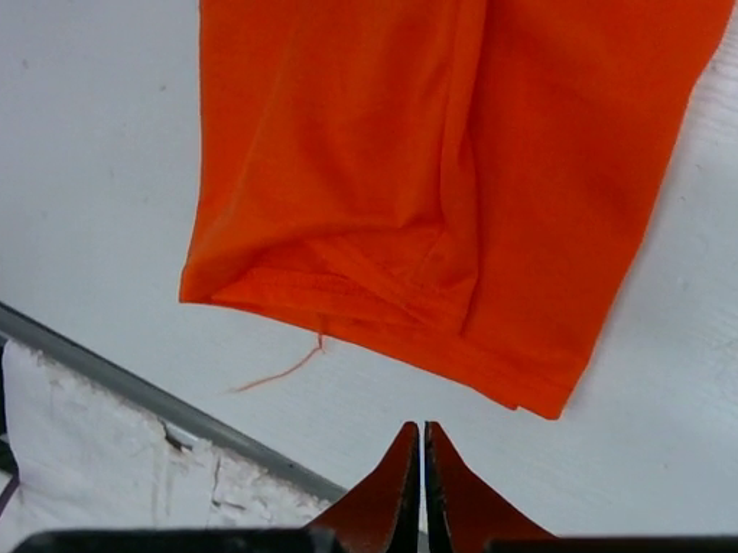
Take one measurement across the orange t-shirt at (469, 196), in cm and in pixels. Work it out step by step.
Actual size ≈ 19.8 cm
Opposite edges: (202, 177), (650, 209)
Apparent size = √((650 - 202)² + (209 - 177)²) = 449 px
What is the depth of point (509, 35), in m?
0.204
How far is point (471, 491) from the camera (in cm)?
9.7
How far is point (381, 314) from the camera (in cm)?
25.8
